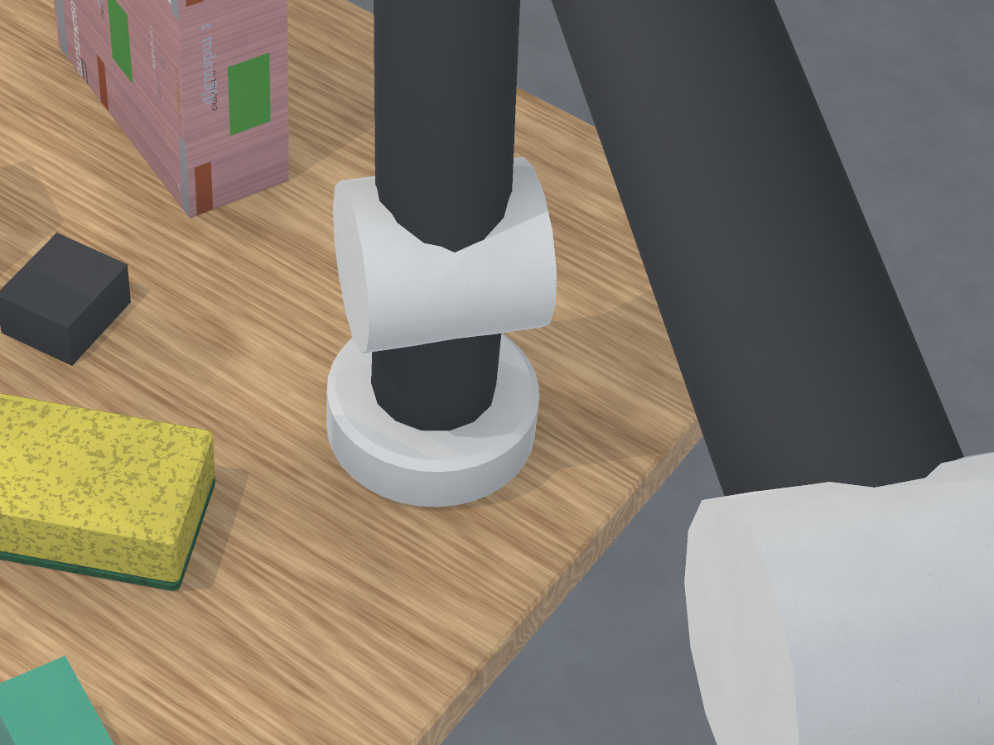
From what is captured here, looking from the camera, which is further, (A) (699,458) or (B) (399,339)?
(A) (699,458)

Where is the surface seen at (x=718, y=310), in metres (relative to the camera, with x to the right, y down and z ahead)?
(0.058, -0.016, 0.565)

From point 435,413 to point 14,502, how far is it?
199 millimetres

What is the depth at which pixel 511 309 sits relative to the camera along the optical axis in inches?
38.32

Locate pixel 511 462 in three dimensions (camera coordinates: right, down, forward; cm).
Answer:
(0.7, 4.4, 105.3)

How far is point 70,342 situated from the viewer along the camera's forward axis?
1088mm

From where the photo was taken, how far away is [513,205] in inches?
37.99

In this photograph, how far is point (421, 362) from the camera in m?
1.006

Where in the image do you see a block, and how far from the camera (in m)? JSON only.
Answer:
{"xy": [64, 299], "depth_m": 1.091}

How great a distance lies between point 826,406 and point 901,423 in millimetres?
19

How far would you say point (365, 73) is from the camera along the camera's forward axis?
1264mm

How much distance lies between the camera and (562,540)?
1047mm

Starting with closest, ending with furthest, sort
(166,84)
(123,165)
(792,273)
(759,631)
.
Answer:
(759,631)
(792,273)
(166,84)
(123,165)

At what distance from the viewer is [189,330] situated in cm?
112.1

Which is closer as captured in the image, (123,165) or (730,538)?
(730,538)

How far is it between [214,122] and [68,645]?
0.977 feet

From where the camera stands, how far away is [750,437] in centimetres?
54.9

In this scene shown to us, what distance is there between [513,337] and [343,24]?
10.48 inches
